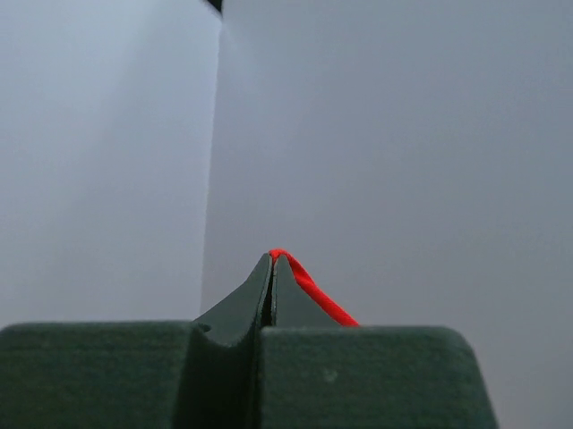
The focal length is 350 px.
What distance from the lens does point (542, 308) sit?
2.048 feet

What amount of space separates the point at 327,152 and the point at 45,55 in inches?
18.21

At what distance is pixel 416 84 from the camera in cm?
61.7

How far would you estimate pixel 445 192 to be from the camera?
0.635m

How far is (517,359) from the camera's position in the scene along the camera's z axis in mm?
654

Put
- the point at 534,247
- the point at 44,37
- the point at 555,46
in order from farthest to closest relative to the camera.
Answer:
the point at 534,247 → the point at 555,46 → the point at 44,37

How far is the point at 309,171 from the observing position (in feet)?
2.319

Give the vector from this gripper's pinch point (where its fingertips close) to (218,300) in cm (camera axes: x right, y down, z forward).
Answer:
(-16.3, 17.8, 69.0)

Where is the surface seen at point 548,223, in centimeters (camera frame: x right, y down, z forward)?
(44.9, 0.9, 59.9)

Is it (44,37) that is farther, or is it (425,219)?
(425,219)

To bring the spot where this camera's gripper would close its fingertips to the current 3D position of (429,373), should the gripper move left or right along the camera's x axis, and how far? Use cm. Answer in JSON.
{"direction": "right", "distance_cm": 1.9}

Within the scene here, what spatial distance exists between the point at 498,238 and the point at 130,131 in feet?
2.156

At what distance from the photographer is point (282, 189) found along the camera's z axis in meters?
0.733

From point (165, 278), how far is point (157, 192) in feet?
0.565

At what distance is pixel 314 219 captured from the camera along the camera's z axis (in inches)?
28.56

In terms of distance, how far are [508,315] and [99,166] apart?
743mm

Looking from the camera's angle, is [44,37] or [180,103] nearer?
[44,37]

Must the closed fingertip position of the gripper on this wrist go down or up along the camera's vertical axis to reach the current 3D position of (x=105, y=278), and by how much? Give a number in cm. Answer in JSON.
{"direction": "down", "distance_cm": 7.4}

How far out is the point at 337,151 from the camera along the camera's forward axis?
681 millimetres

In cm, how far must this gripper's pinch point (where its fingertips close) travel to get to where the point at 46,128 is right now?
43.1

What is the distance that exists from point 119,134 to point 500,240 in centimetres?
67.0

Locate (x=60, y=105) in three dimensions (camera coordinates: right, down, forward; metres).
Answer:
(-0.294, -0.146, 0.447)

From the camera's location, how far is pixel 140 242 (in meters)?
0.606

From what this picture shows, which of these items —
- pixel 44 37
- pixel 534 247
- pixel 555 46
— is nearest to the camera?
pixel 44 37

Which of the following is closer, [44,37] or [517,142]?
[44,37]

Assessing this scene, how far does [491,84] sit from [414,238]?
294 millimetres

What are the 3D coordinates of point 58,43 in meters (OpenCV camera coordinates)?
(-0.290, -0.221, 0.436)
